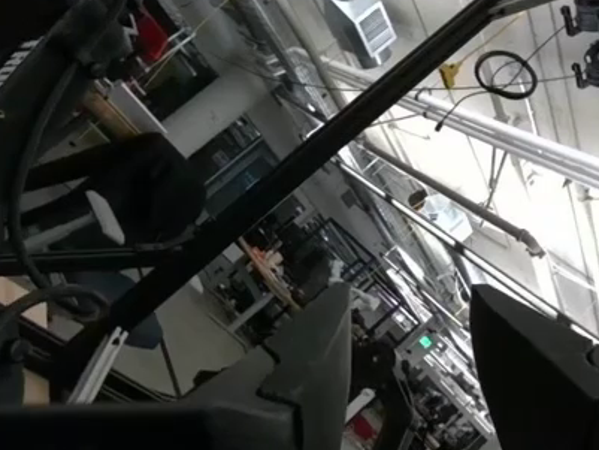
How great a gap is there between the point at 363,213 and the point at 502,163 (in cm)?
161.0

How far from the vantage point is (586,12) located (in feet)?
6.553

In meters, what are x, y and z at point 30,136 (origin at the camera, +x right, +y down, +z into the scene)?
(-0.157, -0.052, 0.310)

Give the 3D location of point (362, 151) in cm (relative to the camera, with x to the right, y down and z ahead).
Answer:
(67.2, -76.9, 506.4)

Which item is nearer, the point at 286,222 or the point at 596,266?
the point at 596,266

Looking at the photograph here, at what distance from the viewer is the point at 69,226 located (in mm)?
1980

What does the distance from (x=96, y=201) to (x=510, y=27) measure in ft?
7.338

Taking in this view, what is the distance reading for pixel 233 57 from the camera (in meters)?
4.879

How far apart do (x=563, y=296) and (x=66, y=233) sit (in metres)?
3.915

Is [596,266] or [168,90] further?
[168,90]

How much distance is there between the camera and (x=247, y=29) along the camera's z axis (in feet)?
15.970

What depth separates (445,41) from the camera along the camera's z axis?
688mm

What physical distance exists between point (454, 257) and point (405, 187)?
2.888 ft

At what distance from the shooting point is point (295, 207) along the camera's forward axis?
4.932m

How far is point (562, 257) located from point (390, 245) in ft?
5.406

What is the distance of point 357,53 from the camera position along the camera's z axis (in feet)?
12.531

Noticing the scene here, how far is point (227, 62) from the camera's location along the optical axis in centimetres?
487.4

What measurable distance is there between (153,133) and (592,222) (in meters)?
3.024

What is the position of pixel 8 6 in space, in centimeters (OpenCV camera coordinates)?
(-19.2, -14.6, 35.1)

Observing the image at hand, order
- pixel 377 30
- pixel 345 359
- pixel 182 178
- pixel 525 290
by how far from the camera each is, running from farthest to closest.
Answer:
pixel 525 290 → pixel 377 30 → pixel 182 178 → pixel 345 359

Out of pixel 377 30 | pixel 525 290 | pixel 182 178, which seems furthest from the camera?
pixel 525 290

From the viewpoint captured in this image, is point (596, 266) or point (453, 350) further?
point (453, 350)

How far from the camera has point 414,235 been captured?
485.6 centimetres
